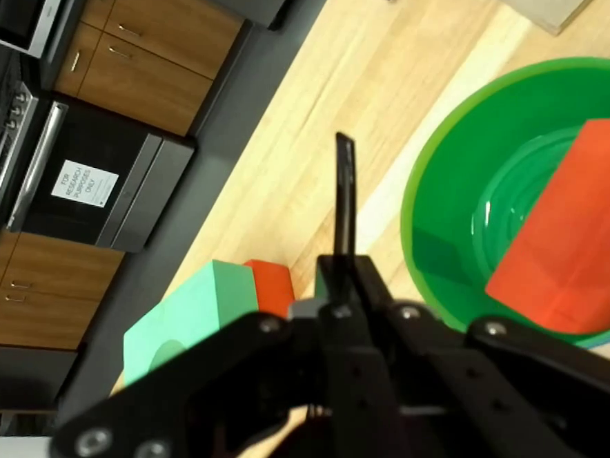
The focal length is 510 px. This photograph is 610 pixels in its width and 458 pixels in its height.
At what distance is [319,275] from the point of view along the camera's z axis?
16.0 cm

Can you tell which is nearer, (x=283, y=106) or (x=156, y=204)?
(x=283, y=106)

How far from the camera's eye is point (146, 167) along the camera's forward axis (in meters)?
2.69

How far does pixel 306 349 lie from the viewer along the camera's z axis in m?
0.12

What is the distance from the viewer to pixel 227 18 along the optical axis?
2.42 metres

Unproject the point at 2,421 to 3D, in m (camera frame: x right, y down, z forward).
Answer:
(-2.496, 1.593, 3.948)

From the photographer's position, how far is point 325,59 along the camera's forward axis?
0.43 metres

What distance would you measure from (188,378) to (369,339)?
0.135 ft

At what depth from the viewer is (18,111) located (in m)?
2.29

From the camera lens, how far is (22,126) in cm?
223.9

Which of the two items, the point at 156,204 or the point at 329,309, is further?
the point at 156,204

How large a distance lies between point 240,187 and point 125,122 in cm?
221.2

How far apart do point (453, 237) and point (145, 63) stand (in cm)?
241.1

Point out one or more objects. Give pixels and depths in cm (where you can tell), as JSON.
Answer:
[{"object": "green bowl", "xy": [453, 164], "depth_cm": 26.7}, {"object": "mint green arch block", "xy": [191, 311], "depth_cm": 35.9}, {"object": "long thin black utensil", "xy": [346, 193]}, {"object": "red block", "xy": [271, 287], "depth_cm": 38.0}]

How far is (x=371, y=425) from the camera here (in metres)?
0.08

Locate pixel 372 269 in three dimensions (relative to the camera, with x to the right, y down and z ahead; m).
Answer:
(0.020, 0.012, 0.157)

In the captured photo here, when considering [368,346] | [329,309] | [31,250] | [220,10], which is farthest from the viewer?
[31,250]

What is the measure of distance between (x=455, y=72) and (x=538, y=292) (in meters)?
0.18
